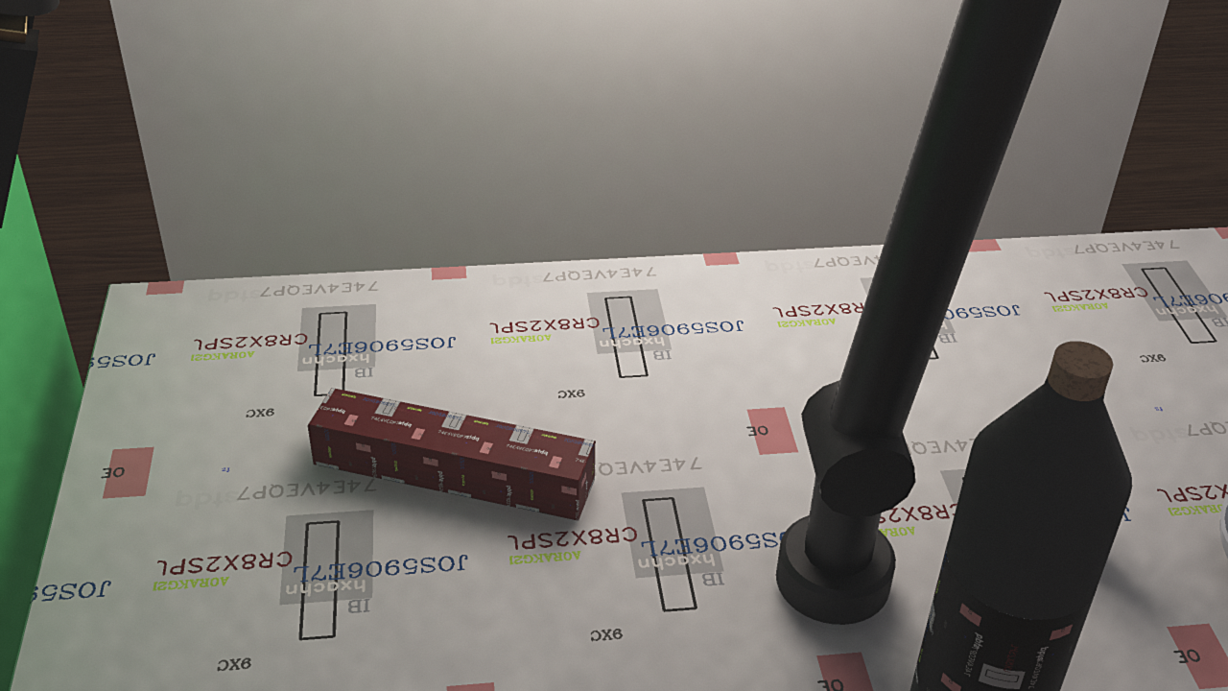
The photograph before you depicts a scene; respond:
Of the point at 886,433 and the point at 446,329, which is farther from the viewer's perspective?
the point at 446,329

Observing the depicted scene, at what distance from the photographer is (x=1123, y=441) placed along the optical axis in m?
1.156

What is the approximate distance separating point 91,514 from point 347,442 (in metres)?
0.195

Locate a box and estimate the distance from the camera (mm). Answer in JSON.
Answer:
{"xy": [453, 453], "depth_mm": 1066}

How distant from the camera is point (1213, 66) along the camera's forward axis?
301.2 cm

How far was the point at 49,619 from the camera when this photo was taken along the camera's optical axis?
0.991 metres

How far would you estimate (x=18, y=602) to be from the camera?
1.138 meters

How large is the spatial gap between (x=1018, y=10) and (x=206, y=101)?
0.982m

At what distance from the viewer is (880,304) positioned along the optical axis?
2.810 feet

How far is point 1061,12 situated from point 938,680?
90.1 cm

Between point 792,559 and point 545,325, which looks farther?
point 545,325

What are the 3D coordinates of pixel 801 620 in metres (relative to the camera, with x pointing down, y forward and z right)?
(0.193, 1.006, 0.132)

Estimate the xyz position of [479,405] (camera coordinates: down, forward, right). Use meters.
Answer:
(0.049, 1.171, -0.110)

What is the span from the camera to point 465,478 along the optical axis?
1.077 metres

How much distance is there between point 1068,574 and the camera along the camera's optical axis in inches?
31.08

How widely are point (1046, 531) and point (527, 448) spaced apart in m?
0.425

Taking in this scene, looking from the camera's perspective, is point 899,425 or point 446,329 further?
point 446,329

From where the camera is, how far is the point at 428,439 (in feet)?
3.533
